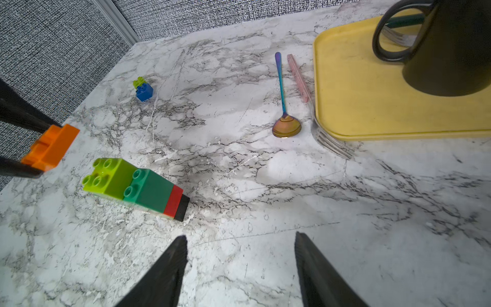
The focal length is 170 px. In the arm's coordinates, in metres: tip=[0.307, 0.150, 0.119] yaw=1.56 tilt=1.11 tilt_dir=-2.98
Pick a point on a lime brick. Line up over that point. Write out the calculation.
Lime brick: pixel (110, 178)
Where the gripper would land: (274, 262)
Offset right in the image: about -0.121 m
Offset up in the image: about 0.055 m
Image right, in the arm's axes = (cos(yaw), sin(yaw)) = (cos(1.56), sin(1.56)) = (0.011, 1.000)
Image up, in the arm's axes = (-sin(yaw), cos(yaw)) = (-1.000, 0.011)
Move = offset right * image right + offset up * image up = -0.121 * (0.011, 1.000) + 0.055 * (-1.000, 0.011) = (-0.056, -0.120) m
Goal = tip + move = (0.307, 0.150) + (-0.056, -0.120) = (0.251, 0.030) m
Length of the move = sqrt((-0.056)^2 + (-0.120)^2) = 0.132 m
Lined up before the move (within 0.02 m)? 0.132 >= 0.02, so no
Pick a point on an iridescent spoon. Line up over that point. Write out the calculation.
Iridescent spoon: pixel (287, 127)
Where the gripper would land: (274, 262)
Offset right in the image: about 0.037 m
Offset up in the image: about 0.146 m
Image right, in the arm's axes = (cos(yaw), sin(yaw)) = (cos(1.56), sin(1.56)) = (0.011, 1.000)
Image up, in the arm's axes = (-sin(yaw), cos(yaw)) = (-1.000, 0.011)
Move = offset right * image right + offset up * image up = 0.037 * (0.011, 1.000) + 0.146 * (-1.000, 0.011) = (-0.146, 0.039) m
Goal = tip + move = (0.307, 0.150) + (-0.146, 0.039) = (0.161, 0.189) m
Length of the move = sqrt((-0.146)^2 + 0.039^2) = 0.151 m
Lined up before the move (within 0.02 m)? 0.151 >= 0.02, so no
